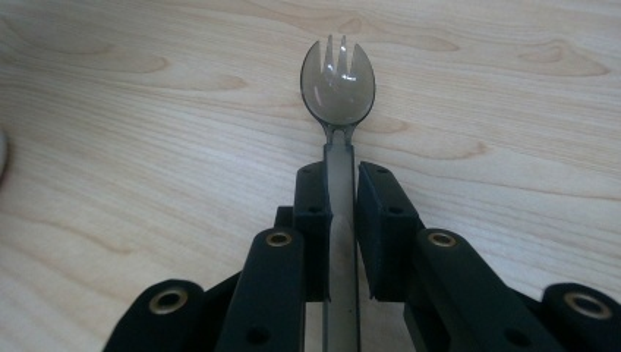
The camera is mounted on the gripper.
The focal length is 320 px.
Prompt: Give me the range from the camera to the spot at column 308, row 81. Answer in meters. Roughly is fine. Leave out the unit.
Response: 0.13

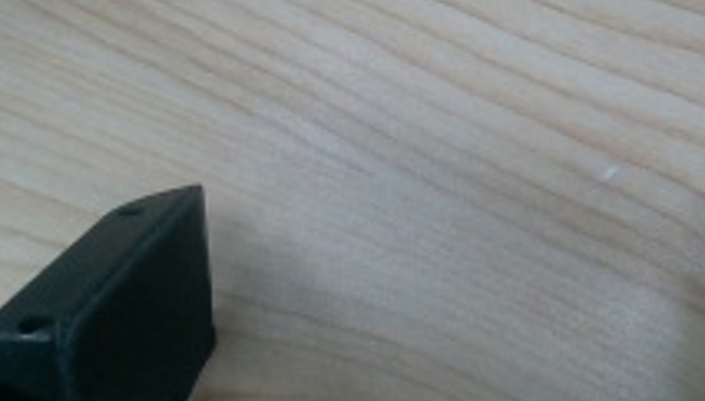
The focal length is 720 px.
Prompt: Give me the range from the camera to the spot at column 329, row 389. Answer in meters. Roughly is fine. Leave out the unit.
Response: 0.10

